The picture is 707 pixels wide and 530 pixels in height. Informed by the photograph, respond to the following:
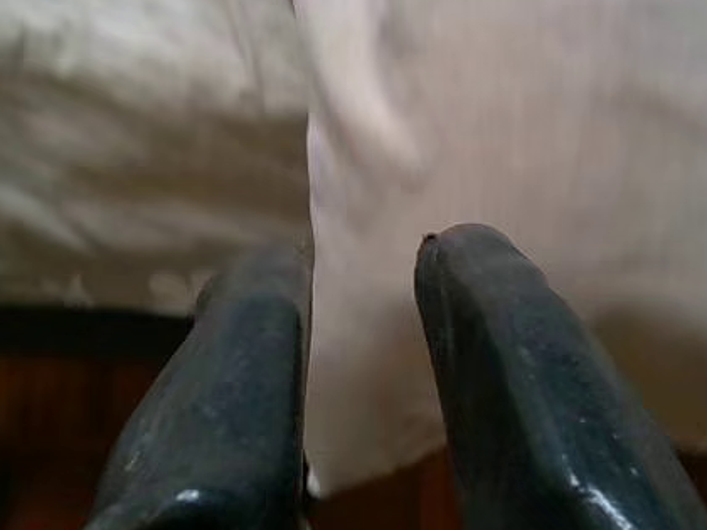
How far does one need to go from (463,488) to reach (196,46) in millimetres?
197

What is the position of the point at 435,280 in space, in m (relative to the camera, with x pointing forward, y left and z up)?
(0.090, -0.011, -0.002)

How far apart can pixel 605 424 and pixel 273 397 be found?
0.029 meters

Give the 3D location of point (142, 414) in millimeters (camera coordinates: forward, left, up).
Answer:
(60, 19, -13)

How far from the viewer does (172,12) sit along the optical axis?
0.230 m

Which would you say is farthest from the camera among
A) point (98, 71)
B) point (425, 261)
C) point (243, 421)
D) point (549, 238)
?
point (98, 71)

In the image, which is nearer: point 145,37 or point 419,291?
point 419,291

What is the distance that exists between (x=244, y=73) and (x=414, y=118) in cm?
8.6

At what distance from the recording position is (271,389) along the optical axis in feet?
0.202

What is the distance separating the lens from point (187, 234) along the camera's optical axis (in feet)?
0.858

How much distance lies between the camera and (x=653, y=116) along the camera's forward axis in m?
0.145

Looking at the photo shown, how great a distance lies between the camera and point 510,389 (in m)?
0.063

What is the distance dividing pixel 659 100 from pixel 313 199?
0.107m

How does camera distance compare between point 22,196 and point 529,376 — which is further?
point 22,196

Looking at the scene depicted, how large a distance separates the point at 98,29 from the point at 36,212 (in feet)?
0.238

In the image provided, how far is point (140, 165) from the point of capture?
0.243m

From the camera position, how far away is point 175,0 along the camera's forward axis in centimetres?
23.0

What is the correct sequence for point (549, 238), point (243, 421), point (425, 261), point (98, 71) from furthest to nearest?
point (98, 71) → point (549, 238) → point (425, 261) → point (243, 421)

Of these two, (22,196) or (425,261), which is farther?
(22,196)

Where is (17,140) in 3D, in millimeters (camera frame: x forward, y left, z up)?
(235, 119, 44)

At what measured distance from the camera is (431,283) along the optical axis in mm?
92

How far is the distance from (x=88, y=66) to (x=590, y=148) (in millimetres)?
170

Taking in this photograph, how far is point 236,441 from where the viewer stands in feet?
0.187
